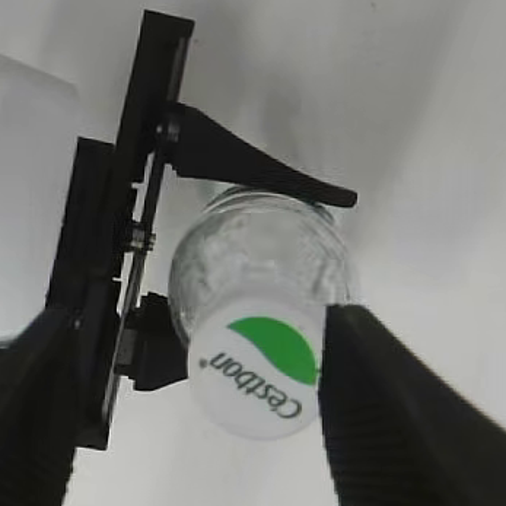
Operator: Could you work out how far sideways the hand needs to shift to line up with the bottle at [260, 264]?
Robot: Right: 19 mm
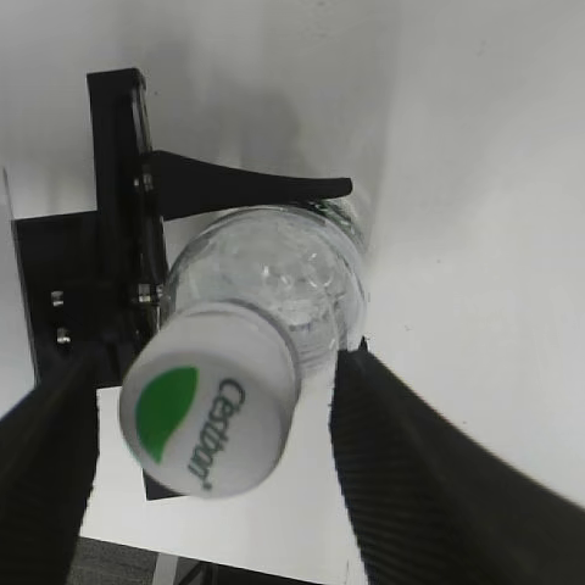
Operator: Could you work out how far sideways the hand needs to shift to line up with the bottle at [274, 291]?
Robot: Right: 16 mm
